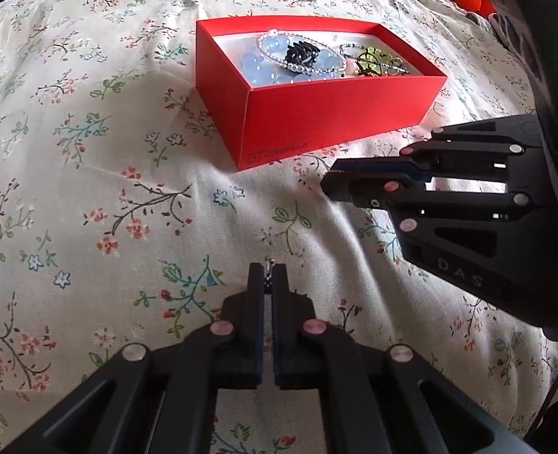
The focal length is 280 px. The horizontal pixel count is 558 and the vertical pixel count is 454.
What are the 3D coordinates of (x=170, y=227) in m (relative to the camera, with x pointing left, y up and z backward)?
(0.054, -0.001, -0.133)

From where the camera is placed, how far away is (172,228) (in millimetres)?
133

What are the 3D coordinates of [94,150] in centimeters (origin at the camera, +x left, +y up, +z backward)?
(11.2, 4.5, -14.0)

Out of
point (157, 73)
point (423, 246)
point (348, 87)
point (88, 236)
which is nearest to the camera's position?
point (423, 246)

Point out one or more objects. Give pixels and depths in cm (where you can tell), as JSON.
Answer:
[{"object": "tiny silver ring", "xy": [269, 265]}, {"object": "red box", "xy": [324, 115], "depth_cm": 15.2}, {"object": "spiky black hair clip", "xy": [301, 50], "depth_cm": 15.1}, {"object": "bed", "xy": [49, 134], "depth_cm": 13.9}]

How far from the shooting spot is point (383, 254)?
0.15 metres

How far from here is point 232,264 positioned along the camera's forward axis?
13.4 cm

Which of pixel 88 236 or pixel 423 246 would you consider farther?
pixel 88 236

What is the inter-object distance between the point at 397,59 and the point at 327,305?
0.696 feet

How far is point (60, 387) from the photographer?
0.270ft

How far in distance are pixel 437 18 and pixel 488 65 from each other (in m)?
0.14

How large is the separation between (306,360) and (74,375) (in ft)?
0.34

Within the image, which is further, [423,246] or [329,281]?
[329,281]

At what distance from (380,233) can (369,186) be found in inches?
1.50

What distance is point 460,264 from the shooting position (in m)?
0.08

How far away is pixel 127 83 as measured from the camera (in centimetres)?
16.8

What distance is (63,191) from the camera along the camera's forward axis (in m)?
0.12

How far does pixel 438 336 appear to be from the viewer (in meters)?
0.13
